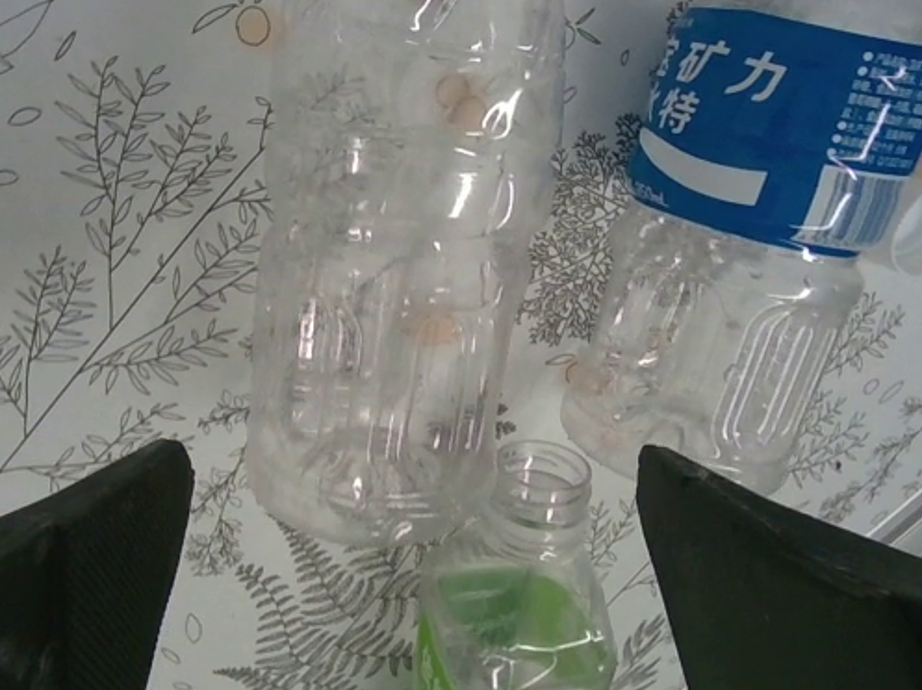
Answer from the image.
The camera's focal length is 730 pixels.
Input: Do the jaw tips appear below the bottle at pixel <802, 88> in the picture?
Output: yes
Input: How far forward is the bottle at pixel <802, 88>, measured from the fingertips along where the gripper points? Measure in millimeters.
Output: 62
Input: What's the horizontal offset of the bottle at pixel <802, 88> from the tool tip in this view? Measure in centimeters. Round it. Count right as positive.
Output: 8
